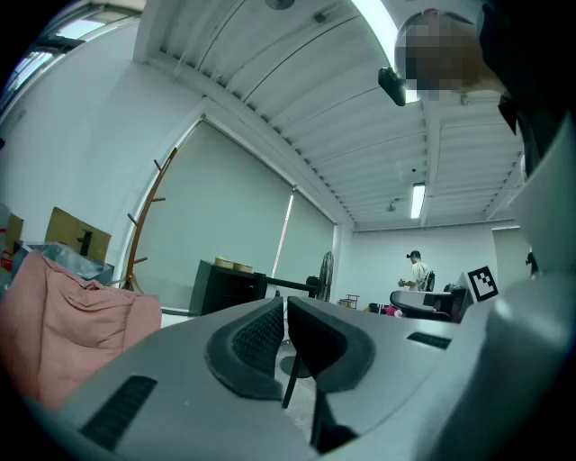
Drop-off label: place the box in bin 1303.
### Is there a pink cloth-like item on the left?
Yes, there is.

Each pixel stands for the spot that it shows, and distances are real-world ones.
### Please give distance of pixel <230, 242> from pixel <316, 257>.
1.79m

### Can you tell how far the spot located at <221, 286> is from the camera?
0.76m

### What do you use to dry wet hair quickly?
A hair dryer.

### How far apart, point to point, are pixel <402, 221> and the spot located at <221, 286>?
4.19m

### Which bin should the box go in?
The box should go in bin 1303.

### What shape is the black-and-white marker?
The black-and-white marker is square.

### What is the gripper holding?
Nothing, as far as can be seen.

